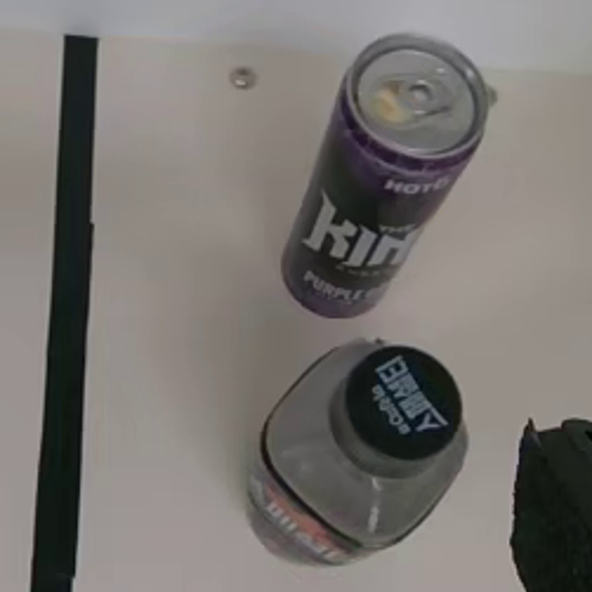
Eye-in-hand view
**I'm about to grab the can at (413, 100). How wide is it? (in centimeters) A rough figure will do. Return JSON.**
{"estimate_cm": 5}

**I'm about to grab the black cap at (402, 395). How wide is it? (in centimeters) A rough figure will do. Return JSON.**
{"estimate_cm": 4}

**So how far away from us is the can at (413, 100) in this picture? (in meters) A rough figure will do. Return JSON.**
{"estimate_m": 0.34}

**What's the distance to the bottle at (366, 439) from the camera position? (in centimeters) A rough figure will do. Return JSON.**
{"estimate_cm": 29}

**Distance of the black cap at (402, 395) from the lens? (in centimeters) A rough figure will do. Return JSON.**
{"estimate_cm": 29}

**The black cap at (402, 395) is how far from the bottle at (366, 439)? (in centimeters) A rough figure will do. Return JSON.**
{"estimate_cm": 2}

